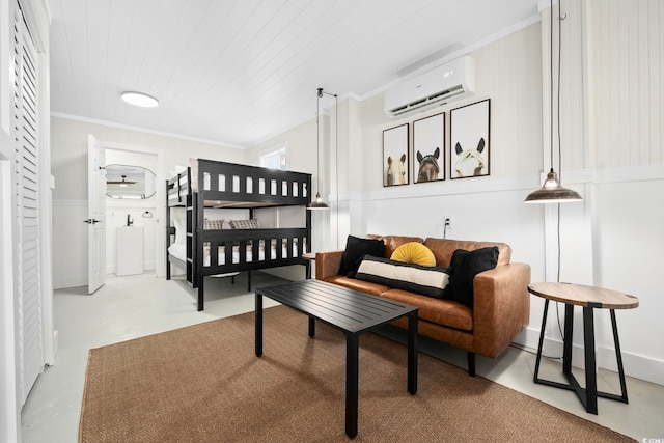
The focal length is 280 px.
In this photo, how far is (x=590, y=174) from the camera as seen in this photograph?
1.82m

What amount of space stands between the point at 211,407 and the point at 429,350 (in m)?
1.51

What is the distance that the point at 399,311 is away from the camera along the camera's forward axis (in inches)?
63.2

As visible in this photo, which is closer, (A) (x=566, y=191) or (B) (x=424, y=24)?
(A) (x=566, y=191)

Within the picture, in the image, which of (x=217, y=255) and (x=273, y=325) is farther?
(x=217, y=255)

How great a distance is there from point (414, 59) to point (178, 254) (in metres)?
3.87

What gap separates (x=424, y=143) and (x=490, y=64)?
2.71 feet

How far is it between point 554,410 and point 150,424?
2016 mm

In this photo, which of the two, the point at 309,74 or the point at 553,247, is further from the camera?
the point at 309,74

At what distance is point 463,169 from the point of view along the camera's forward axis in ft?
8.43

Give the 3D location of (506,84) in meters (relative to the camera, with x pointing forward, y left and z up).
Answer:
(2.31, -1.45, 1.14)

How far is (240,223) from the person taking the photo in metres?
4.79

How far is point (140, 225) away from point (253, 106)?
368 centimetres

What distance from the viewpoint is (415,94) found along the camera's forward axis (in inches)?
107

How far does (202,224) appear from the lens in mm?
3051

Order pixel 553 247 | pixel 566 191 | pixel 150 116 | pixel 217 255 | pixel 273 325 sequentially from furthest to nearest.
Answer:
1. pixel 150 116
2. pixel 217 255
3. pixel 273 325
4. pixel 553 247
5. pixel 566 191

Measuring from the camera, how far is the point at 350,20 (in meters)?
2.15

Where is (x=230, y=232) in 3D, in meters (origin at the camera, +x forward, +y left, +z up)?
(3.24, 1.18, -0.13)

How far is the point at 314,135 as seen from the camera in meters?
4.12

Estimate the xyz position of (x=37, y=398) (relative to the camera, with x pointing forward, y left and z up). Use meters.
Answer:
(1.54, 1.63, -0.98)

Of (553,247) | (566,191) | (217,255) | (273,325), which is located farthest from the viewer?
(217,255)

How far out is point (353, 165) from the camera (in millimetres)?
3484

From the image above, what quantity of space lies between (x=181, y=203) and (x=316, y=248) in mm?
2119
